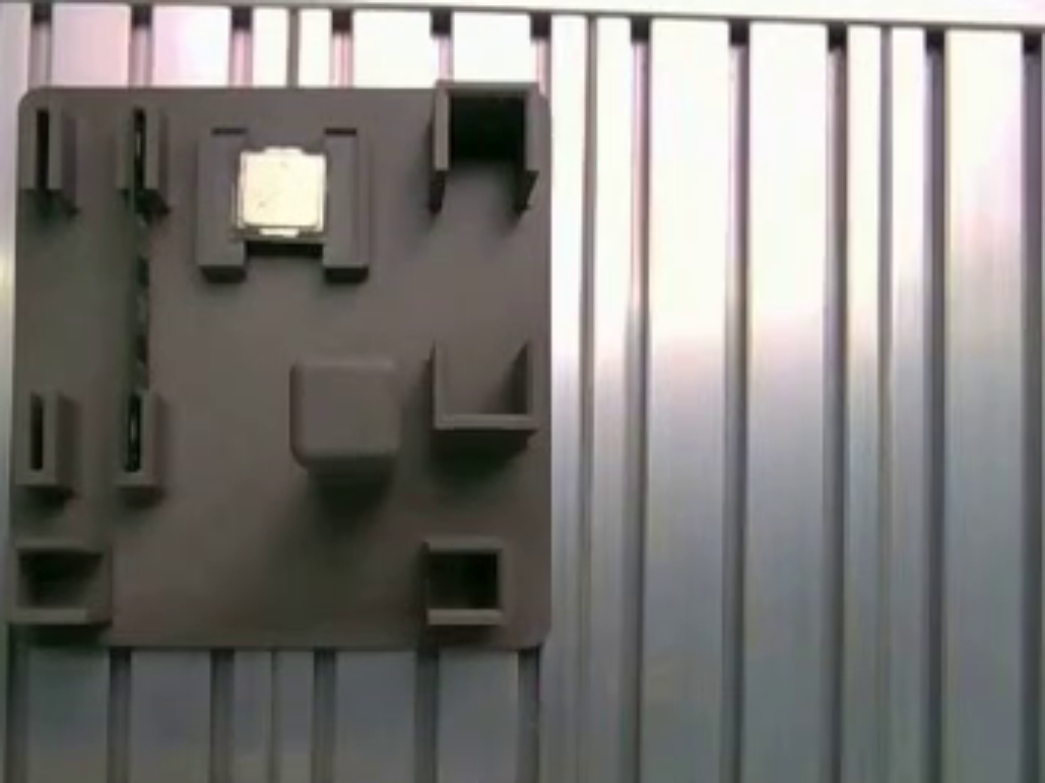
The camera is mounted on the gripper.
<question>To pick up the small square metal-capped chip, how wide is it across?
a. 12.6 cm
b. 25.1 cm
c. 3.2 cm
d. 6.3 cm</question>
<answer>c.</answer>
